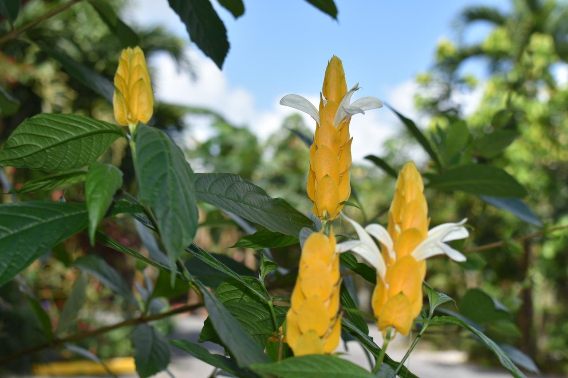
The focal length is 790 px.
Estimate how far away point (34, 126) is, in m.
0.526
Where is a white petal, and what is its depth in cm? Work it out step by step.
Position in the image: (344, 105)
Opposite edges: (334, 125), (357, 83)
Size in the image = √((357 − 334)² + (125 − 83)²) = 48 px
Real size ≈ 3.3 cm
Depth = focal length × real size / size in the image = 790 × 3.3 / 48 = 54.3 cm
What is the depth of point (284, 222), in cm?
57.2
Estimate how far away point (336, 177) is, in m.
0.538
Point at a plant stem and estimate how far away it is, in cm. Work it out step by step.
Position in the image: (411, 347)
Opposite edges: (395, 374), (427, 323)
Size in the image = √((427 − 395)² + (374 − 323)²) = 60 px
Real size ≈ 4.1 cm
Depth = focal length × real size / size in the image = 790 × 4.1 / 60 = 54.0 cm
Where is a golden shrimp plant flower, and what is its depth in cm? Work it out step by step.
Position in the image: (404, 252)
Opposite edges: (388, 325), (414, 165)
Size in the image = √((414 − 388)² + (325 − 165)²) = 162 px
Real size ≈ 9.5 cm
Depth = focal length × real size / size in the image = 790 × 9.5 / 162 = 46.3 cm
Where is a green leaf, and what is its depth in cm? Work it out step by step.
Position in the image: (167, 188)
Opposite edges: (150, 127), (183, 252)
Size in the image = √((183 − 150)² + (252 − 127)²) = 129 px
Real size ≈ 7.5 cm
Depth = focal length × real size / size in the image = 790 × 7.5 / 129 = 45.9 cm
